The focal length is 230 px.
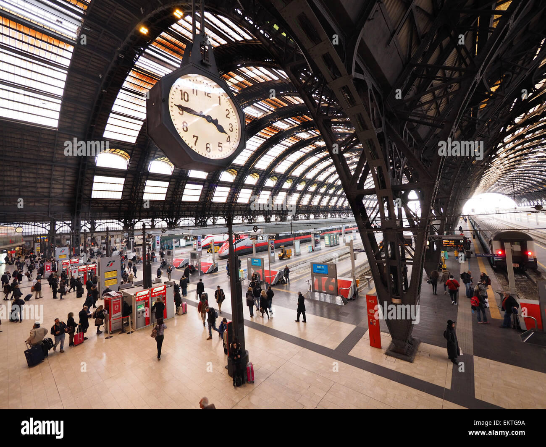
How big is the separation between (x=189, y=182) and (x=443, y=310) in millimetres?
31536

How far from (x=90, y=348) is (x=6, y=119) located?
23.7 metres

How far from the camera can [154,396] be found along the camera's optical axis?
19.5ft

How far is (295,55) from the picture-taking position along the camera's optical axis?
221 inches

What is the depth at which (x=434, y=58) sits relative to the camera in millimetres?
7496

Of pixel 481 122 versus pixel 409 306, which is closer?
pixel 409 306

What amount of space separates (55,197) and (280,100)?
28.3 meters

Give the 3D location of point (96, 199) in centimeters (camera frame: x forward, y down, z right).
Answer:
(2847, -304, -2201)

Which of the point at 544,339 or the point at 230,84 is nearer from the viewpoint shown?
the point at 544,339

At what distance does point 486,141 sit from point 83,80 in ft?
106

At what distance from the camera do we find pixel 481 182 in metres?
53.2

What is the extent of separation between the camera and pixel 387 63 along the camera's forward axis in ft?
19.2

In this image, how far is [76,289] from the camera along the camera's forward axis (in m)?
16.0

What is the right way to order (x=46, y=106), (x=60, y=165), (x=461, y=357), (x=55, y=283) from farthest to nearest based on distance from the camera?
(x=60, y=165), (x=46, y=106), (x=55, y=283), (x=461, y=357)

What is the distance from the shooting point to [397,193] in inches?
320

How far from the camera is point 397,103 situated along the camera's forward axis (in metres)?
6.71

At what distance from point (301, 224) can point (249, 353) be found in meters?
14.8

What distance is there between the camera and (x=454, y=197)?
23.9m

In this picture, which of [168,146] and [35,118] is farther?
[35,118]

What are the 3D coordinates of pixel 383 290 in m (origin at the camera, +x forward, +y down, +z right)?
(7.63, 2.24, 3.70)

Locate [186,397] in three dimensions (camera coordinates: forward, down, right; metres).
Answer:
(5.82, 4.44, -2.21)

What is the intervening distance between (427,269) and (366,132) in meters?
15.0
